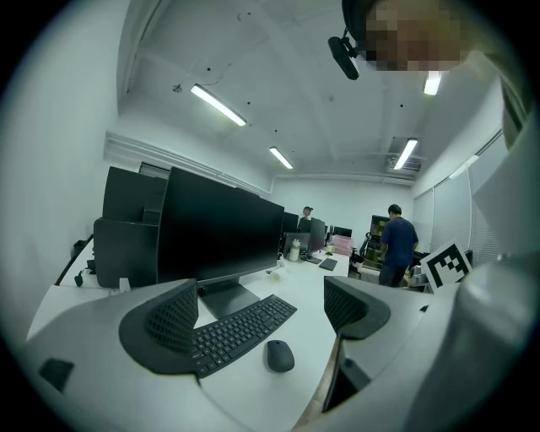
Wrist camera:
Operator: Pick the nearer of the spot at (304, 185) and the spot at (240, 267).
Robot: spot at (240, 267)
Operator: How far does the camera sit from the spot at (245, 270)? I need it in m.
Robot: 0.48
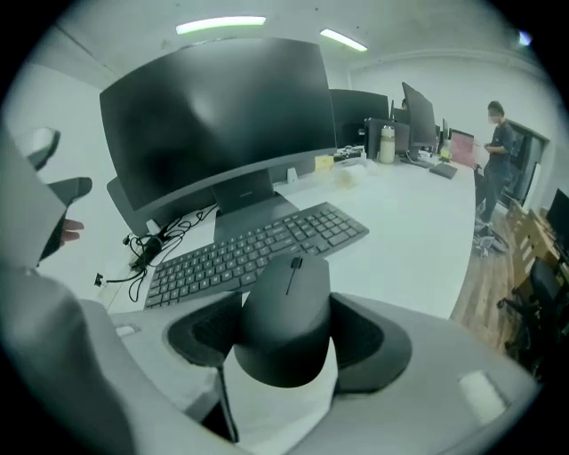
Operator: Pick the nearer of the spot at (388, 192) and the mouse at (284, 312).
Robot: mouse at (284, 312)
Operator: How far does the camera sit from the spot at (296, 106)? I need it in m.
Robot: 0.25
